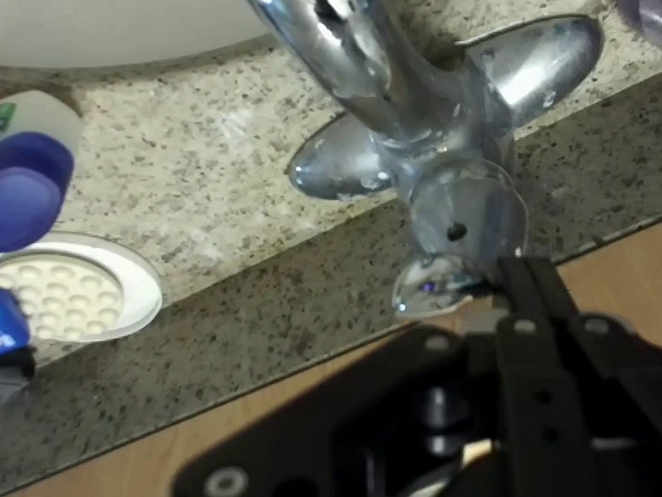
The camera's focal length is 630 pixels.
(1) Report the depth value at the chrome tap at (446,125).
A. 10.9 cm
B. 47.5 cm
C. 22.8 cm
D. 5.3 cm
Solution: C
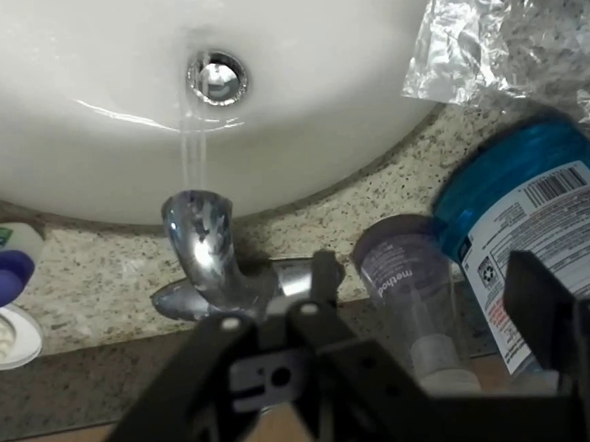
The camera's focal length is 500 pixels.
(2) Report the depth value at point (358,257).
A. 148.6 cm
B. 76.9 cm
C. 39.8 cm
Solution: C
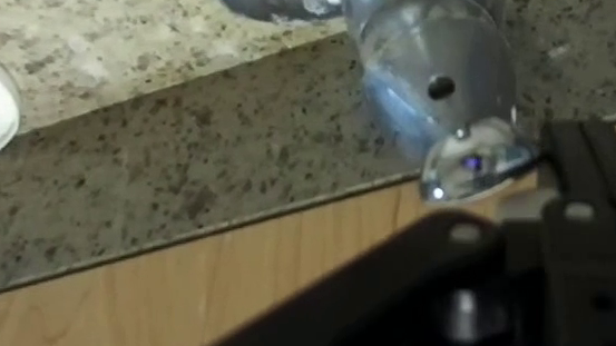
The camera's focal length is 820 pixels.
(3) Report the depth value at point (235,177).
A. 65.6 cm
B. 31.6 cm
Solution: B
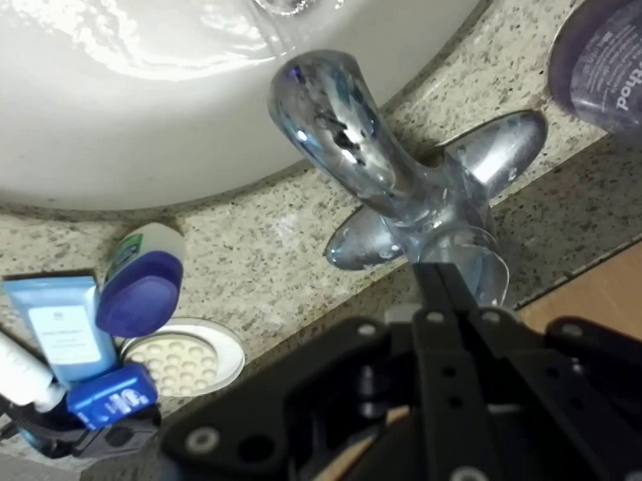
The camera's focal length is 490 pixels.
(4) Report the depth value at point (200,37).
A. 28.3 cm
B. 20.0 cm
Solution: A
